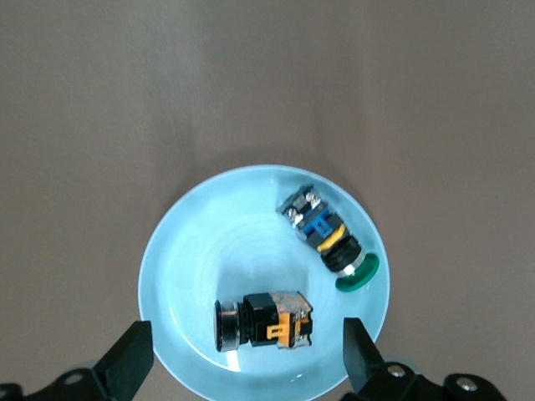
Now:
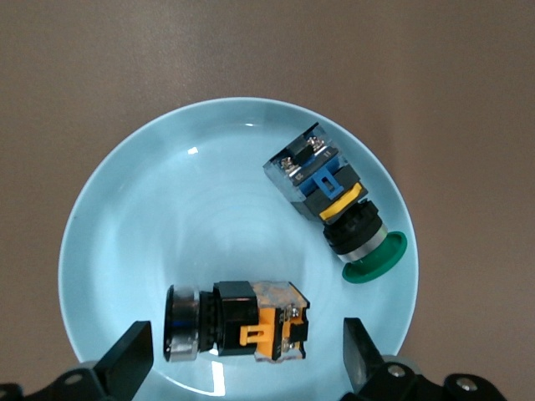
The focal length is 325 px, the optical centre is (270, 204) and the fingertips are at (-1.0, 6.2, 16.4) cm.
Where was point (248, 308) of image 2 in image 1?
[271, 314]
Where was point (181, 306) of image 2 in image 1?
[227, 314]
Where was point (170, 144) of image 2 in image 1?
[209, 198]
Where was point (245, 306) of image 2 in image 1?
[269, 312]
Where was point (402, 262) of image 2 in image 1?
[377, 275]
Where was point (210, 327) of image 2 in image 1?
[246, 327]
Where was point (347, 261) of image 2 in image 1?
[338, 276]
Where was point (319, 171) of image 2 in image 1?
[316, 218]
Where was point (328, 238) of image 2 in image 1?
[324, 261]
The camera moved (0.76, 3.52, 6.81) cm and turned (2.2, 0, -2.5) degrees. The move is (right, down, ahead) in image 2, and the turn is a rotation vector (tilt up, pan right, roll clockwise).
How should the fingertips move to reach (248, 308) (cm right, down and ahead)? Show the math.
In image 1: (271, 314)
Lens distortion: small
Corrected for the turn = (271, 314) rotated by (-2.2, 0, 2.5) degrees = (266, 328)
Parallax in y = 328 - 308 = 20 px
Pixels from centre = 328 - 204 = 124 px
Depth = (focal length * move down - pixels from centre * move ahead) / parallax = (325 * 3.52 - 124 * 6.81) / 20 = (1144 - 844.44) / 20 = 299.56 / 20 = 15.0 cm
Right of the camera = (x - centre x) * depth / focal length = (248 - 270) * 15.0 / 325 = -1.0 cm
Down from the camera = (y - centre y) * depth / focal length = (308 - 204) * 15.0 / 325 = 4.8 cm
From the fingertips = (right, down, depth) - fingertips = (-1.0, 4.8, 15.0) - (-1.0, 6.2, 16.4) = (0.0, -1.4, -1.4) cm
Is that point where the fingertips would close? maybe
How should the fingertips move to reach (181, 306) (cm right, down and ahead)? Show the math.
In image 1: (227, 314)
Lens distortion: small
Corrected for the turn = (227, 314) rotated by (-2.2, 0, 2.5) degrees = (221, 326)
Parallax in x = 221 - 181 = 40 px
Pixels from centre = 221 - 270 = -49 px
Depth = (focal length * move right - pixels from centre * move ahead) / parallax = (325 * 0.76 - (-49) * 6.81) / 40 = (247 - (-333.69)) / 40 = 580.69 / 40 = 14.5 cm
Right of the camera = (x - centre x) * depth / focal length = (181 - 270) * 14.5 / 325 = -4.0 cm
Down from the camera = (y - centre y) * depth / focal length = (306 - 204) * 14.5 / 325 = 4.6 cm
From the fingertips = (right, down, depth) - fingertips = (-4.0, 4.6, 14.5) - (-1.0, 6.2, 16.4) = (-3.0, -1.6, -1.9) cm
Is that point where the fingertips would close? no
